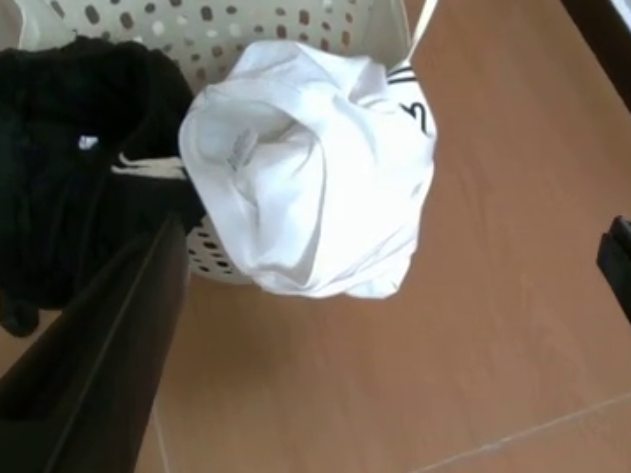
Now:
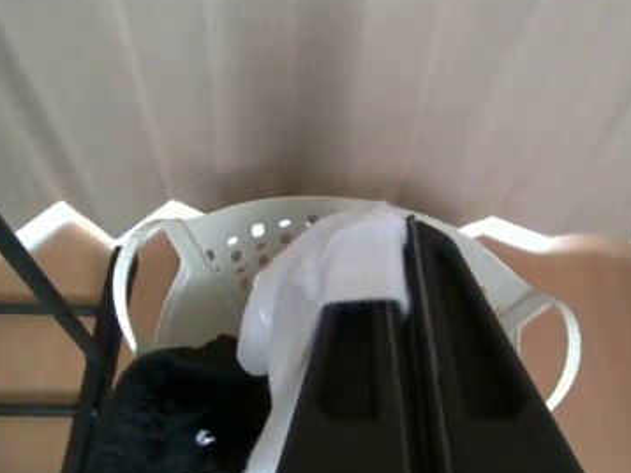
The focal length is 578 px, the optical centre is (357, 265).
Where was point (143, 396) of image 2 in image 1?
[0, 107]
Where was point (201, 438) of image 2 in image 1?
[83, 143]
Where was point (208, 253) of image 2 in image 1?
[54, 5]
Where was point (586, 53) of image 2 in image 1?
out of view
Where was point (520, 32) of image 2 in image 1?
out of view
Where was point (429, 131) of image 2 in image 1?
out of view
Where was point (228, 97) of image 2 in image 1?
out of view
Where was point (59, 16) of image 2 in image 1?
out of view
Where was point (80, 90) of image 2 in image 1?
out of view
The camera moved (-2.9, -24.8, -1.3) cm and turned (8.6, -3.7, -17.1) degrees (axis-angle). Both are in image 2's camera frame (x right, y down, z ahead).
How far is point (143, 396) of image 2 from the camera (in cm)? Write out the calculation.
Match in image 1: (0, 107)
Lens distortion: small
Corrected for the turn = (0, 107) rotated by (-8.6, 3.7, 17.1) degrees = (107, 115)
Shift in y = 115 - 396 = -281 px
Pixels from centre = 115 - 265 = -150 px
Depth = (focal length * move down - pixels from centre * move ahead) / shift = (578 * (-24.8) - (-150) * (-1.3)) / (-281) = (-14334.4 - 195) / (-281) = -14529.4 / (-281) = 51.7 cm
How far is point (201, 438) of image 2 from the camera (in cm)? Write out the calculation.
Match in image 1: (83, 143)
Lens distortion: small
Corrected for the turn = (83, 143) rotated by (-8.6, 3.7, 17.1) degrees = (166, 167)
Shift in y = 167 - 438 = -271 px
Pixels from centre = 167 - 265 = -98 px
Depth = (focal length * move down - pixels from centre * move ahead) / shift = (578 * (-24.8) - (-98) * (-1.3)) / (-271) = (-14334.4 - 127.4) / (-271) = -14461.8 / (-271) = 53.4 cm
